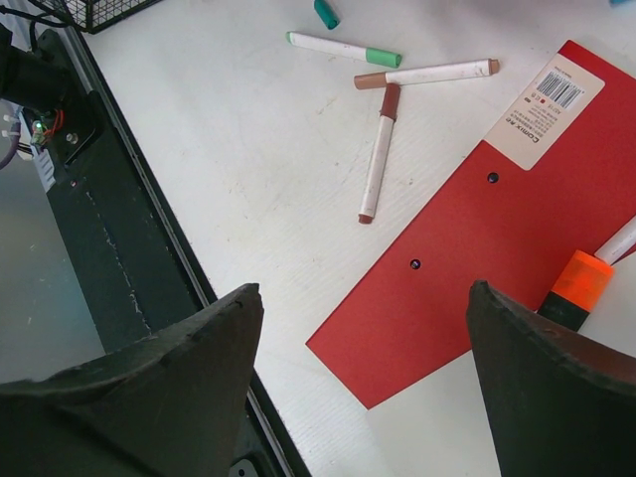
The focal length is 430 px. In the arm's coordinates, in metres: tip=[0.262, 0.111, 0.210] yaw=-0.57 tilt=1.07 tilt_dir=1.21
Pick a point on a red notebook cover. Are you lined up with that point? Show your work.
Red notebook cover: at (497, 231)
Spot straight below the gripper: (460, 301)
Error right in the picture ≈ 0.031 m
Error up in the picture ≈ 0.050 m
Picture right, in the arm's axes = (cos(yaw), sin(yaw)) = (cos(-0.57), sin(-0.57)) = (0.842, -0.540)
Picture up, in the arm's axes = (-sin(yaw), cos(yaw)) = (0.540, 0.842)
Move = error right × picture right + error up × picture up = 0.031 × (0.842, -0.540) + 0.050 × (0.540, 0.842) = (0.053, 0.025) m
New position = tip + move = (0.262, 0.111) + (0.053, 0.025) = (0.315, 0.136) m
Distance to move = √(0.053² + 0.025²) = 0.059 m
Lined up (within 0.02 m)? 0.059 ≥ 0.02, so no
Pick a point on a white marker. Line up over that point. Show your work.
White marker: at (371, 55)
Spot straight below the gripper: (460, 301)
Error right in the picture ≈ -0.068 m
Error up in the picture ≈ 0.214 m
Picture right, in the arm's axes = (cos(yaw), sin(yaw)) = (cos(-0.57), sin(-0.57)) = (0.842, -0.540)
Picture up, in the arm's axes = (-sin(yaw), cos(yaw)) = (0.540, 0.842)
Move = error right × picture right + error up × picture up = -0.068 × (0.842, -0.540) + 0.214 × (0.540, 0.842) = (0.058, 0.217) m
New position = tip + move = (0.262, 0.111) + (0.058, 0.217) = (0.320, 0.328) m
Distance to move = √(0.058² + 0.217²) = 0.225 m
Lined up before the move (within 0.02 m)? 0.225 ≥ 0.02, so no
